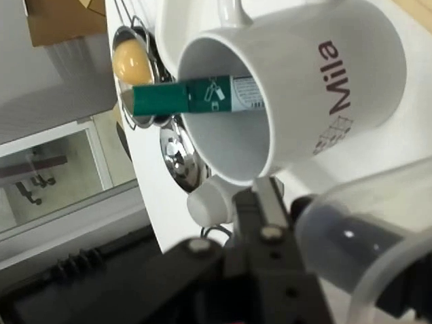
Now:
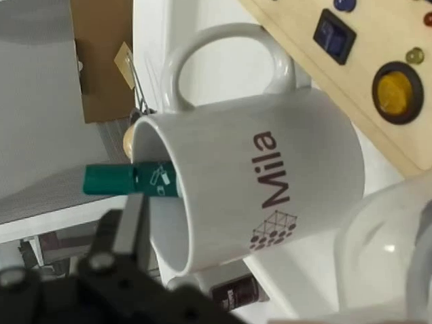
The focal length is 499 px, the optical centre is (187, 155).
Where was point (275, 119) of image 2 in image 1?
[331, 28]
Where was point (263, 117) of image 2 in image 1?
[321, 26]
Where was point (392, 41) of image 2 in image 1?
out of view
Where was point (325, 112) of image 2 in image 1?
[372, 20]
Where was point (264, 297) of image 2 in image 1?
hidden
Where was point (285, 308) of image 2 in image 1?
hidden
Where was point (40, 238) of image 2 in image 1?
out of view
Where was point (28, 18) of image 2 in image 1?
out of view
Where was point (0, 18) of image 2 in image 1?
out of view
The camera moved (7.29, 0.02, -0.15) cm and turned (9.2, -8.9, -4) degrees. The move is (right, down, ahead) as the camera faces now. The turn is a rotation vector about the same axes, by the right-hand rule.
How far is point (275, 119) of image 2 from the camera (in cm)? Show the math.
Same point in image 1: (331, 28)
Lens distortion: small
Without the rotation = (331, 28) rotated by (-9.2, 8.9, 4) degrees = (421, 119)
Parallax in x = 421 - 275 = 146 px
Pixels from centre = 421 - 187 = 234 px
Depth = (focal length × move right - pixels from centre × move ahead) / parallax = (499 × 7.29 - 234 × (-0.15)) / 146 = (3637.71 - (-35.1)) / 146 = 3672.81 / 146 = 25.2 cm
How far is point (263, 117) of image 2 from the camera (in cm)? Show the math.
Same point in image 1: (321, 26)
Lens distortion: small
Without the rotation = (321, 26) rotated by (-9.2, 8.9, 4) degrees = (410, 117)
Parallax in x = 410 - 263 = 147 px
Pixels from centre = 410 - 187 = 223 px
Depth = (focal length × move right - pixels from centre × move ahead) / parallax = (499 × 7.29 - 223 × (-0.15)) / 147 = (3637.71 - (-33.45)) / 147 = 3671.16 / 147 = 25.0 cm
